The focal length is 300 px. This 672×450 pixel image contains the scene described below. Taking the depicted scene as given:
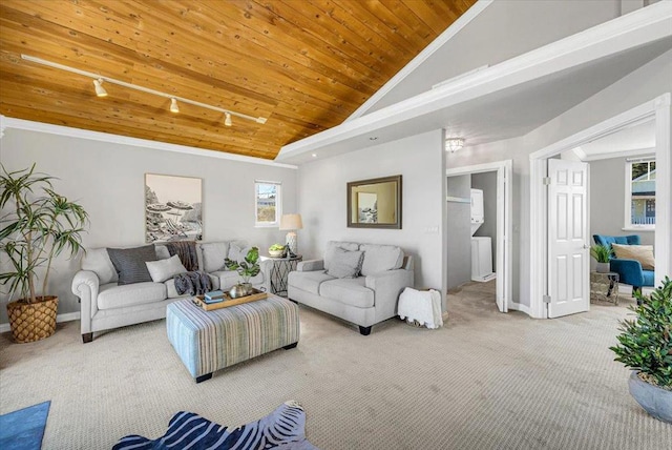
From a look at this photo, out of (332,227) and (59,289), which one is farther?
(332,227)

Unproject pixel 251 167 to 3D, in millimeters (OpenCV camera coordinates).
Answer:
(-1569, -1063, 5520)

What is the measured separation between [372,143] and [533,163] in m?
2.17

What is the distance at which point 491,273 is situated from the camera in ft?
21.7

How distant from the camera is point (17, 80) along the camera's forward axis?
301cm

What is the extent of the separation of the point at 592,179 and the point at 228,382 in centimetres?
689

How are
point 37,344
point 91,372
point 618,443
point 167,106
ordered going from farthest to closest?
point 167,106 → point 37,344 → point 91,372 → point 618,443

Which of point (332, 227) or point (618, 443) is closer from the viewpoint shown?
point (618, 443)

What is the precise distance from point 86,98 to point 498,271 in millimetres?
5710

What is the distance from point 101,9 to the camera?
248cm

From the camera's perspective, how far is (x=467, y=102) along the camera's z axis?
114 inches

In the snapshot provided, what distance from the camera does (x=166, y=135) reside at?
4359mm

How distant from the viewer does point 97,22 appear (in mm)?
2574

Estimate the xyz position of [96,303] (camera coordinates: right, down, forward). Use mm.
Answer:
(-2557, 834, 3168)

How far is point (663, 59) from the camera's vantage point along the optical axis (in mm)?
2061

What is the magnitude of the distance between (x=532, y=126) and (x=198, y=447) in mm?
4575

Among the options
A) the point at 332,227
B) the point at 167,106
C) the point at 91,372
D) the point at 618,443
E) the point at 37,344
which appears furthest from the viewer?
the point at 332,227

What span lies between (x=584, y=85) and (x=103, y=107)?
16.6 ft

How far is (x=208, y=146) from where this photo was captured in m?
4.91

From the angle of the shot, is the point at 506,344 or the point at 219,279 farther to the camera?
the point at 219,279

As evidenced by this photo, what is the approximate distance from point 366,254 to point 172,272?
100 inches

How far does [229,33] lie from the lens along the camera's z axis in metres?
2.92

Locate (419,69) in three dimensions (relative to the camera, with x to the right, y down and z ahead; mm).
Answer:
(1064, -1974, 3789)
